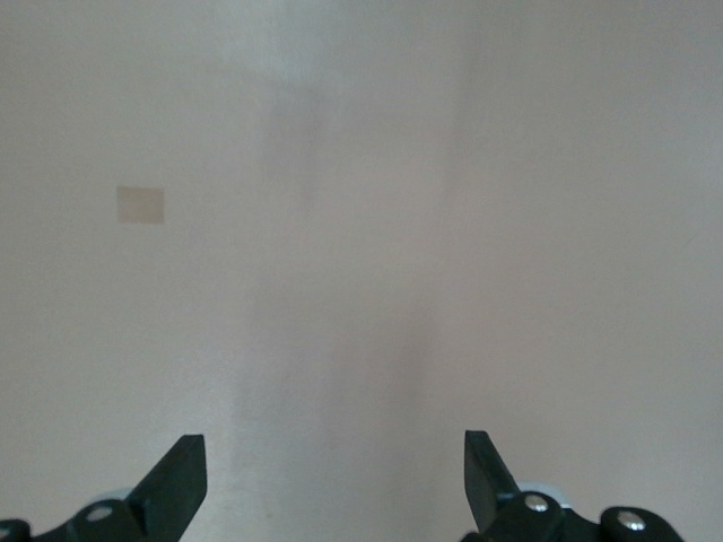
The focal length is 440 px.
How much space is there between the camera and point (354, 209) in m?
0.308

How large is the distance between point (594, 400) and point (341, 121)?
0.987 ft

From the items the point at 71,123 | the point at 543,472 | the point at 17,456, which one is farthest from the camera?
the point at 543,472

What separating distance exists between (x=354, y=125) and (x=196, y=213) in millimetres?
122

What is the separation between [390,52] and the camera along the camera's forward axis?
0.963 ft

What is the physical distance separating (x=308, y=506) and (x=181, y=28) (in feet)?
1.151

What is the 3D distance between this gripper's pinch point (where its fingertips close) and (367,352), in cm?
16.3

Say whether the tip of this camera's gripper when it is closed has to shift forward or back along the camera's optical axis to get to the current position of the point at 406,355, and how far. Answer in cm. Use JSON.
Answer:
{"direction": "forward", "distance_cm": 16.7}

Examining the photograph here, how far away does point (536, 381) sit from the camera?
35.1 centimetres

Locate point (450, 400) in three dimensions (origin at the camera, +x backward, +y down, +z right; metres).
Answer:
(-0.343, 0.098, 0.067)

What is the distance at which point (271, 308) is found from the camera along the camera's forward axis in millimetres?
312

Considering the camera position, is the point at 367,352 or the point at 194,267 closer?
the point at 194,267

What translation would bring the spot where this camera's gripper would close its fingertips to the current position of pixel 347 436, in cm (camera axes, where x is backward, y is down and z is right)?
(-17.2, 6.1, -0.3)

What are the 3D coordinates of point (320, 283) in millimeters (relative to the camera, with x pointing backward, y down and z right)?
(-314, 6, -32)

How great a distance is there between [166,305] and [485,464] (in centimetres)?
24.8

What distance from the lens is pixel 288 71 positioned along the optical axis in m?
0.287

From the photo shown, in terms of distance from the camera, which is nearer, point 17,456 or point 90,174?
point 90,174

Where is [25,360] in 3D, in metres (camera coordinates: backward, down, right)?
(-0.294, 0.057, -0.230)

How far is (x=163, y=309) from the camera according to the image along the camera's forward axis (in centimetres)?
30.1

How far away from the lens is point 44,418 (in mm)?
302

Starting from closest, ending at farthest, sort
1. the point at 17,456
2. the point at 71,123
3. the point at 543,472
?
the point at 71,123 → the point at 17,456 → the point at 543,472

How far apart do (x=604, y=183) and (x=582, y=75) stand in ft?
0.266

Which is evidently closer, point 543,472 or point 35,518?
point 35,518

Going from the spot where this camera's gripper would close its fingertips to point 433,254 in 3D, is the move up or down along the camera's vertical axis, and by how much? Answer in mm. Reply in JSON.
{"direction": "up", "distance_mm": 78}

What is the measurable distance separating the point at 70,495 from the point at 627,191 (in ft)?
1.546

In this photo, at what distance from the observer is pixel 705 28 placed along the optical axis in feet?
1.054

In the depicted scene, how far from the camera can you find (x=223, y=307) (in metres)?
0.307
